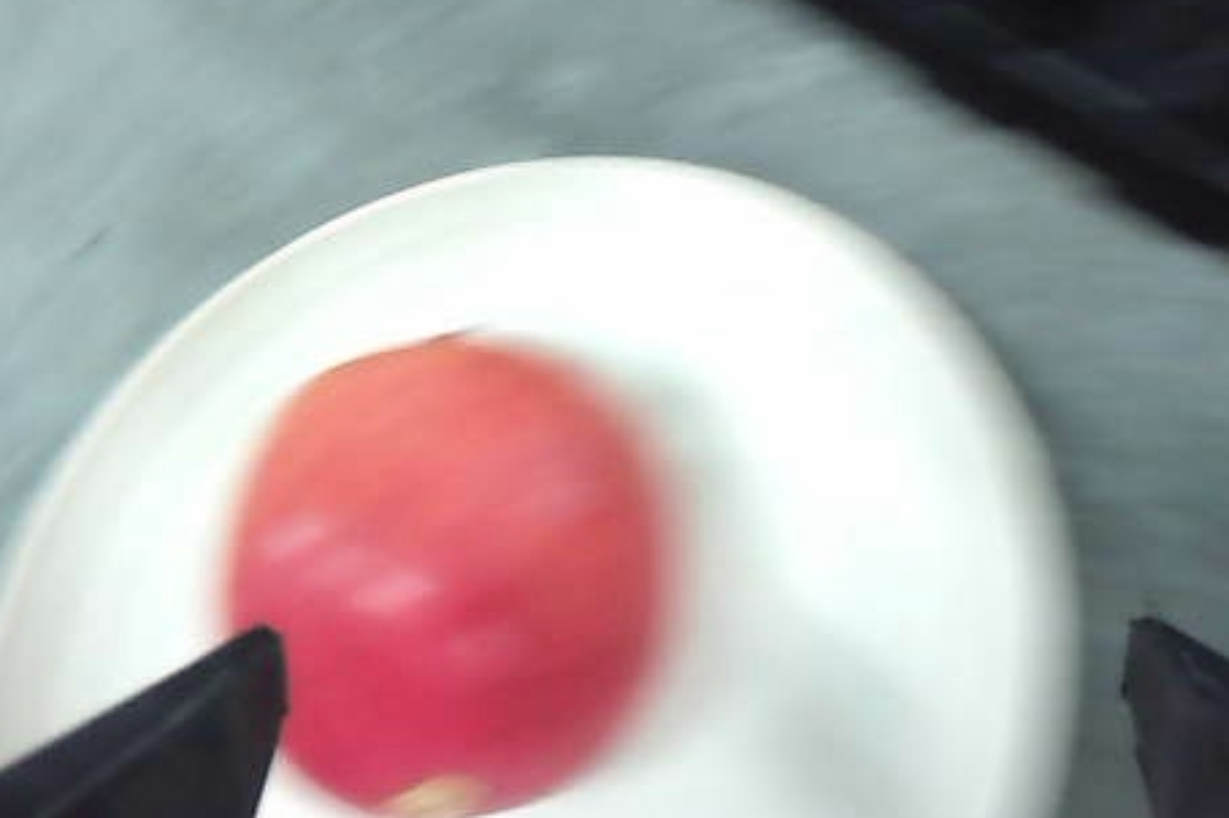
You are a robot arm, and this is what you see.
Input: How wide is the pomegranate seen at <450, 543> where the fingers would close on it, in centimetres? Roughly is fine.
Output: 7 centimetres
